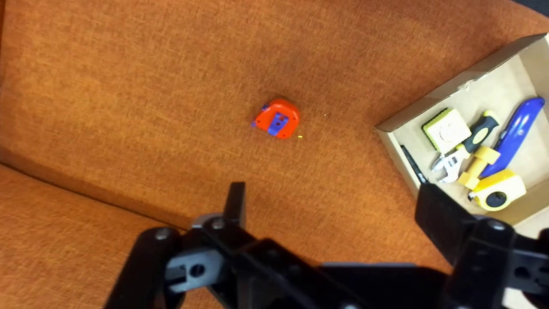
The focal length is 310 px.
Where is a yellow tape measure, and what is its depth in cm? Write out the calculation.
Position in the image: (503, 185)
Edge pixels: (488, 177), (507, 205)
Size in pixels = sqrt((507 - 488)^2 + (205 - 177)^2) = 34 px
Actual size ≈ 5.4 cm
Distance = focal length * actual size / size in pixels = 310 * 5.4 / 34 = 49.2 cm
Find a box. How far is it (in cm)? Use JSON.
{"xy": [450, 88], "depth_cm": 45.3}
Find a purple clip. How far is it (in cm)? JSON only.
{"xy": [278, 123], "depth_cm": 46.3}
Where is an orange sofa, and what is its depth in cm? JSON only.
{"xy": [150, 99], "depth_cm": 48.7}
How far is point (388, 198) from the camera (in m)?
0.528
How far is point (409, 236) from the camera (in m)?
0.544
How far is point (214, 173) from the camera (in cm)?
51.5
